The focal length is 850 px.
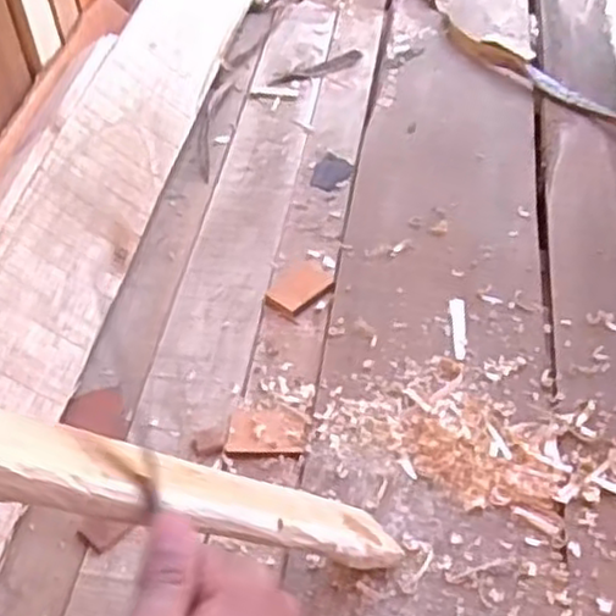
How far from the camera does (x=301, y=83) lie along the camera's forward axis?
1071 mm

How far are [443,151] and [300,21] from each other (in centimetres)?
35.1

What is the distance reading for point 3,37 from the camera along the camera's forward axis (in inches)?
34.23

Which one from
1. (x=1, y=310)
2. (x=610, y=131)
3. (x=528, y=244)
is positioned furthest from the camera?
(x=610, y=131)

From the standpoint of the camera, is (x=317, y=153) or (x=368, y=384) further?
(x=317, y=153)

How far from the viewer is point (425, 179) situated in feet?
2.983

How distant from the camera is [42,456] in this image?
31.6 centimetres

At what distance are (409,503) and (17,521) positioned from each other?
29.8 centimetres

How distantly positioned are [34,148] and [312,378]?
1.144ft

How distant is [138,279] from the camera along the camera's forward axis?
2.736 ft

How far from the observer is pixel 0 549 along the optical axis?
0.616 m

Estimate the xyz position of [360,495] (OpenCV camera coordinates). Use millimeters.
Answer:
(40, 145, 646)

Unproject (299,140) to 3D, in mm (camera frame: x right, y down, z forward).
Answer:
(-10, -192, 984)

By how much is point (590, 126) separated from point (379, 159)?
0.244 metres

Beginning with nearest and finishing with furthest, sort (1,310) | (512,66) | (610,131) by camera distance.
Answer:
(1,310) → (610,131) → (512,66)

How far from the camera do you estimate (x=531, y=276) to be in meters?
0.803

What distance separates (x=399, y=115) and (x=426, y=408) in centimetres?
44.0

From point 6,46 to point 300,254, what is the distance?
1.211 ft

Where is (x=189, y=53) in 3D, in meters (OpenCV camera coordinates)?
(-0.142, -0.306, 1.031)

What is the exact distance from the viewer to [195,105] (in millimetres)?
998

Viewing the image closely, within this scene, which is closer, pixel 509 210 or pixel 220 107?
pixel 509 210

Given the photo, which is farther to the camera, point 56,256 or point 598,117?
point 598,117

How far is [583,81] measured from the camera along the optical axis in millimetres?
1032
